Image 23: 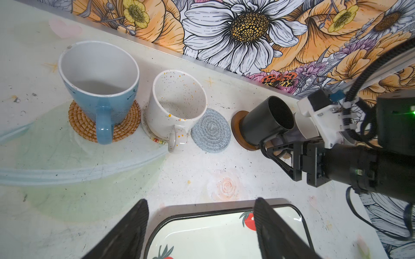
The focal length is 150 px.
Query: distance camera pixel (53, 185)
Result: 19.5 cm
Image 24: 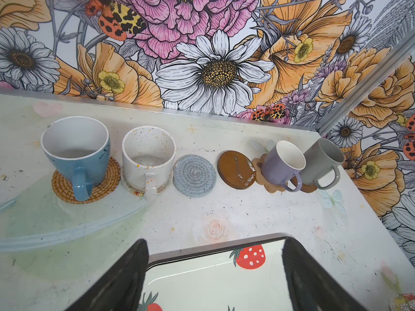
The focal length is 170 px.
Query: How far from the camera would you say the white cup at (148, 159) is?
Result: 39.4 cm
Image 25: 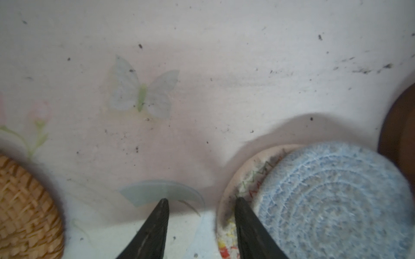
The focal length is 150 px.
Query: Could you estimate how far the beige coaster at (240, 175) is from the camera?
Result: 9.8 cm
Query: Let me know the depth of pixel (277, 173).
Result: 9.1 cm
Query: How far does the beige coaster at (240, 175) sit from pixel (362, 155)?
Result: 7.7 cm
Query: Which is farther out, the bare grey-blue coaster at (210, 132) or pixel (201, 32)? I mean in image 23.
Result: pixel (201, 32)
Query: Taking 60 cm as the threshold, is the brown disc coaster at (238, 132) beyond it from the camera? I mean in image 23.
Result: no
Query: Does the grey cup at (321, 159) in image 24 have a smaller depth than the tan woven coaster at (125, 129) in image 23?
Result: no
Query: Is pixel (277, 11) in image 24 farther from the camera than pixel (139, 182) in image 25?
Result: yes
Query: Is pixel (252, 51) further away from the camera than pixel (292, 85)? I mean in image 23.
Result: no
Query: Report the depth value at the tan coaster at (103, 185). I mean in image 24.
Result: 34.8 cm
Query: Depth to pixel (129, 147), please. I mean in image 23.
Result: 25.7 cm
